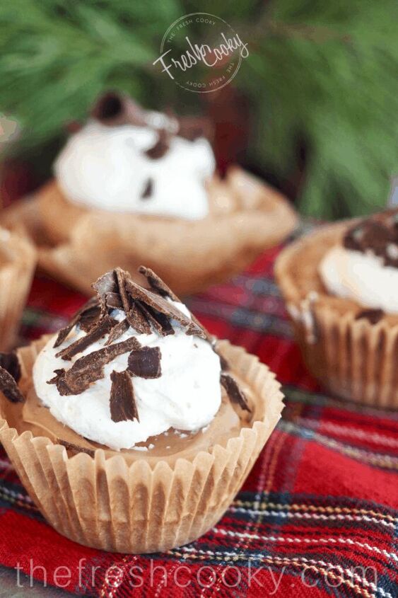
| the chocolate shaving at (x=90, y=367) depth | 0.239 m |
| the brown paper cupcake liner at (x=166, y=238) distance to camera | 0.339 m |
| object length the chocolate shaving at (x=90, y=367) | 0.021 m |
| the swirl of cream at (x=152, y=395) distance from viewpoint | 0.240 m |
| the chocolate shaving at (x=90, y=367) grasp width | 0.006 m |
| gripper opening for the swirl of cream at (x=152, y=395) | 0.041 m |
